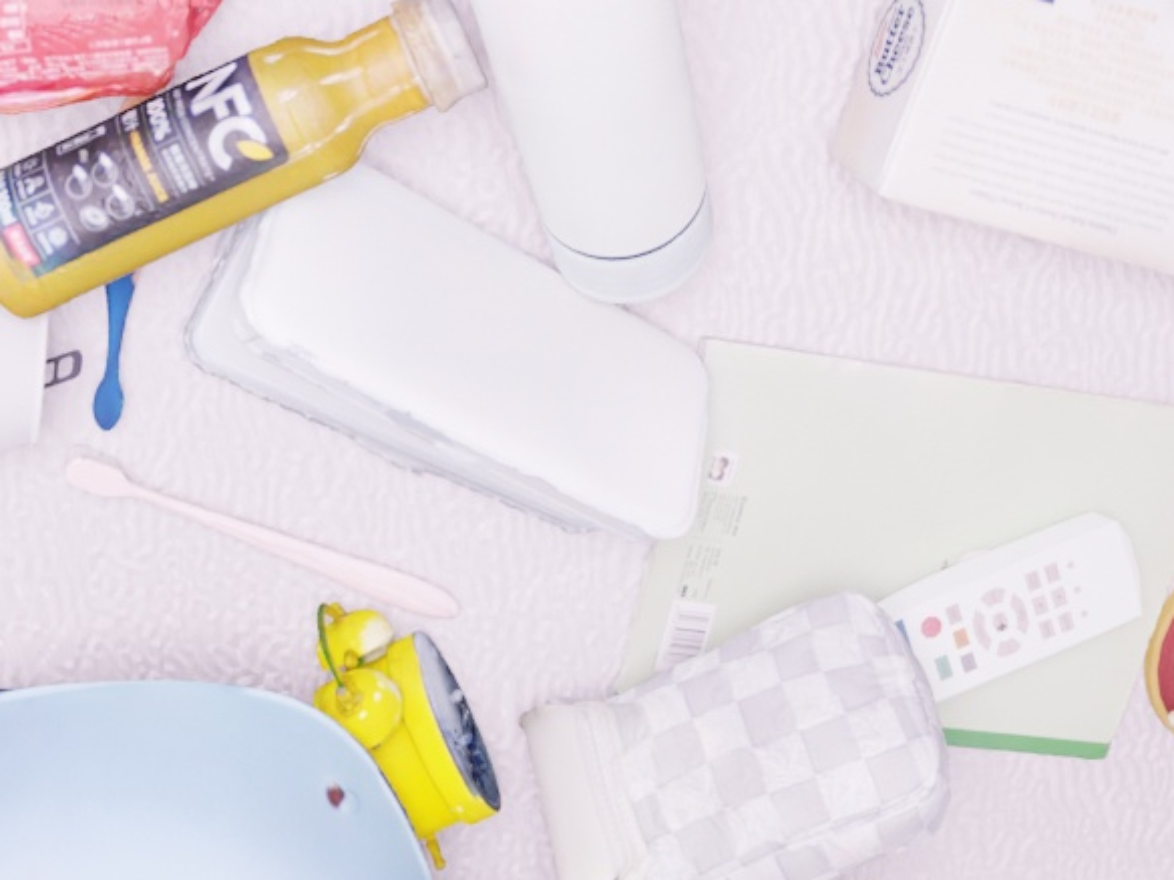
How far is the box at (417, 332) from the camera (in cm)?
74.1
